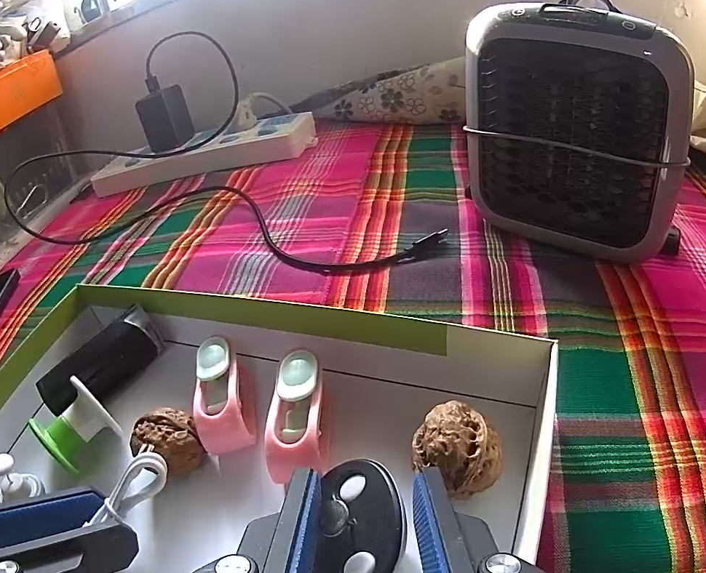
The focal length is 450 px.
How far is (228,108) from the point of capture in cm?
51.3

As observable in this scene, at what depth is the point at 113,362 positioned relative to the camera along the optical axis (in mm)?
181

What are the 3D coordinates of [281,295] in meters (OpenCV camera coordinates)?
(-0.037, 0.004, 0.231)

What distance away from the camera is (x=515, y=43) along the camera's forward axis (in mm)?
181

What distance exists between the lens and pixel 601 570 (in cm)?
10.1

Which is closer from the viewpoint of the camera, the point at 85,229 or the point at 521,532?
the point at 521,532

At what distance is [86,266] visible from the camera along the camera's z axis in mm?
317

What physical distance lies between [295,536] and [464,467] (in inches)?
2.16

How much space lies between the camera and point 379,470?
11.7cm

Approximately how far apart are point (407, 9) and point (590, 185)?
0.336 meters

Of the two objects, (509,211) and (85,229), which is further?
(85,229)

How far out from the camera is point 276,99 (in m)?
0.480

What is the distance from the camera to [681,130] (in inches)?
6.16

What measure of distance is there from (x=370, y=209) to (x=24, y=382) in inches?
9.19

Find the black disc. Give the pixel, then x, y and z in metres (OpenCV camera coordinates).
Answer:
(359, 545), at (0.001, 0.067, 0.103)

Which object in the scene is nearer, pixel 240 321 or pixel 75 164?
pixel 240 321

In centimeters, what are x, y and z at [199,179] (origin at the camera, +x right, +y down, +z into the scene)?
(-14.7, -10.8, 41.1)

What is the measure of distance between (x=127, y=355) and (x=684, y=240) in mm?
327
